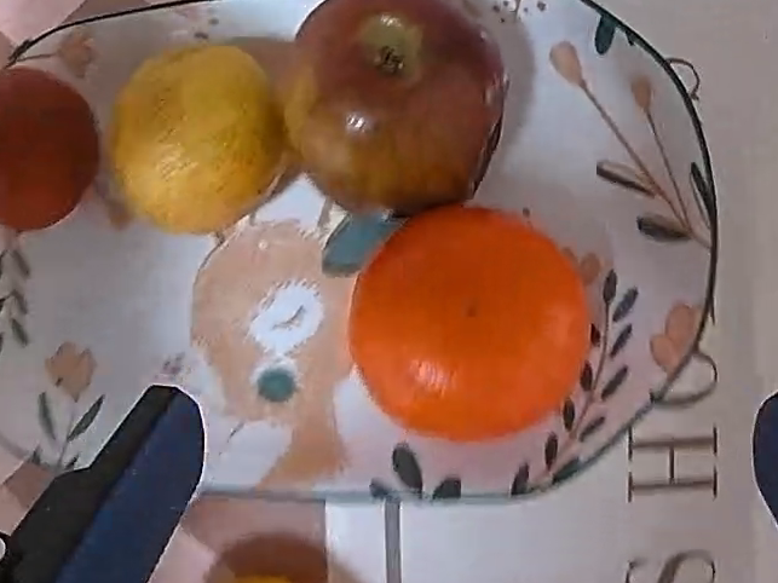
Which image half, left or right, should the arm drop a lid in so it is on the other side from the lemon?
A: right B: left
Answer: A
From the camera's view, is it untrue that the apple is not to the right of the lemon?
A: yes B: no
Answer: A
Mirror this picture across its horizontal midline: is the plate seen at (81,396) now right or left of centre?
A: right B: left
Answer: B
